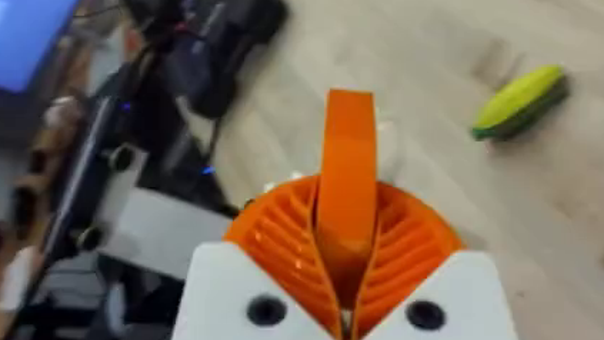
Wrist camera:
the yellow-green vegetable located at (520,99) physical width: 4 centimetres
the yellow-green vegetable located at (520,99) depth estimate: 46 centimetres
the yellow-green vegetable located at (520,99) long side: 10 centimetres
